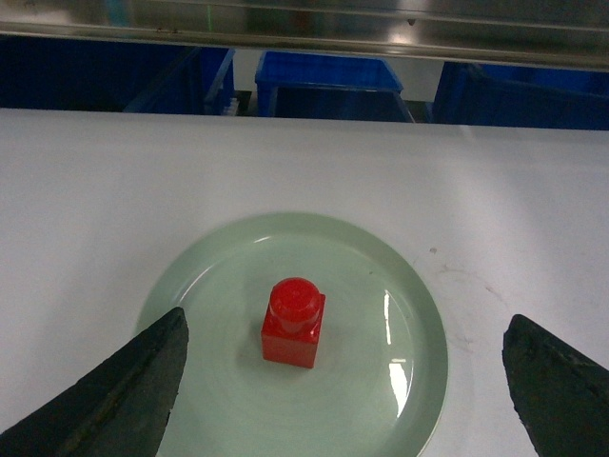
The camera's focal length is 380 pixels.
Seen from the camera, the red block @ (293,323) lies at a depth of 0.20 metres.
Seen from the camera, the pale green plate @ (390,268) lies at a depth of 0.27 metres.
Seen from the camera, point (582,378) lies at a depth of 0.07 metres.
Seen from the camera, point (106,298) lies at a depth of 0.25 metres.
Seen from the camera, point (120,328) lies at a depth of 0.24 metres.
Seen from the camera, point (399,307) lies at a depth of 0.26 metres.
